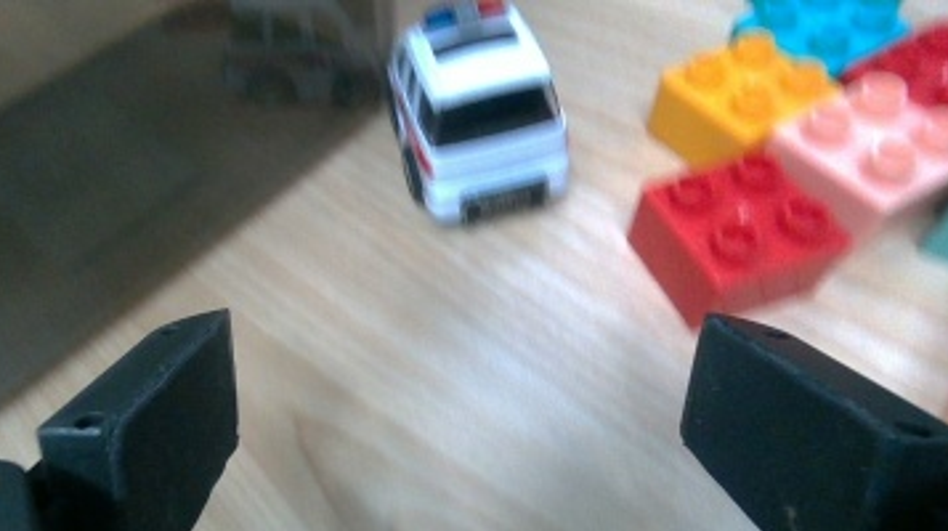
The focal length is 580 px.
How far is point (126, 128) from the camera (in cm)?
12.6
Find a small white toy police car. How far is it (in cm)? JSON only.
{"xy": [479, 126], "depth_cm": 14.1}
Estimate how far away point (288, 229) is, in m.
0.166
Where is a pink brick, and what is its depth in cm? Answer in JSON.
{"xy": [869, 152], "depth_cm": 12.7}
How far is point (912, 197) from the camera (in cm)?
12.6
